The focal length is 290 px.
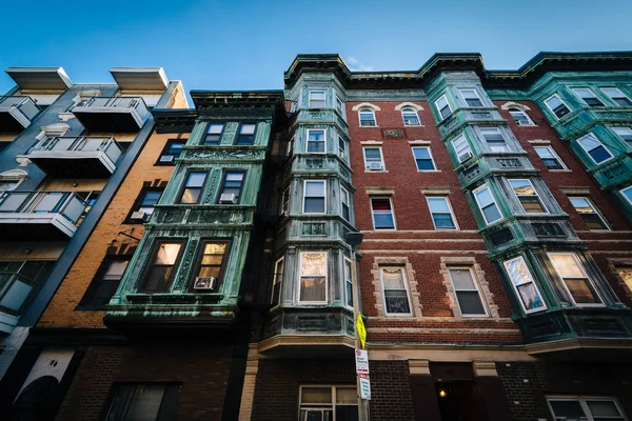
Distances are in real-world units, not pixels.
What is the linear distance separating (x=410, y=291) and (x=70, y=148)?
1730cm

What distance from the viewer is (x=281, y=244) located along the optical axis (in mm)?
11297

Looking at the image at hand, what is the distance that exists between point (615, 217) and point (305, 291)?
14.2m

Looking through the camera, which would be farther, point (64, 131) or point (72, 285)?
point (64, 131)

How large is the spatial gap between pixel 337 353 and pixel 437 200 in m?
8.53

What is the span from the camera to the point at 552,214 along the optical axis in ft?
37.4

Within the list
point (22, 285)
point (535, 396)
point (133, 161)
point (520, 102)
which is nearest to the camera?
point (535, 396)

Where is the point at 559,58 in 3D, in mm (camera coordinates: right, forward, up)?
(15667, 18328, 9779)

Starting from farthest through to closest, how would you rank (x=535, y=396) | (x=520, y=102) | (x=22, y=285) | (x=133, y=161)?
(x=520, y=102) > (x=133, y=161) > (x=22, y=285) > (x=535, y=396)

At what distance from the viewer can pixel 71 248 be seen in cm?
1192

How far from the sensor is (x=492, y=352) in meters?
9.45

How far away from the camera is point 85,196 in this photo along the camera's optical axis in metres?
14.2

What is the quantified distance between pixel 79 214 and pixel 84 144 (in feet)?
13.2

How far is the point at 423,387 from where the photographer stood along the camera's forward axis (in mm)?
8867

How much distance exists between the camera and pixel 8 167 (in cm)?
1522

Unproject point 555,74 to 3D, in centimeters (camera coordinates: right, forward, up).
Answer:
(1528, 1819, 870)

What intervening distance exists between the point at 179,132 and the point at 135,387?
13062 millimetres

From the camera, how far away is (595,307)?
9180mm

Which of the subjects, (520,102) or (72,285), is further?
(520,102)

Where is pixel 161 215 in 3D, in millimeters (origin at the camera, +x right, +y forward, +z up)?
(-6314, 11672, -194)

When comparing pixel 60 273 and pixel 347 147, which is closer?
pixel 60 273

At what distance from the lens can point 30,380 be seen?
9.22 meters

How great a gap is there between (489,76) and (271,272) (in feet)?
62.4
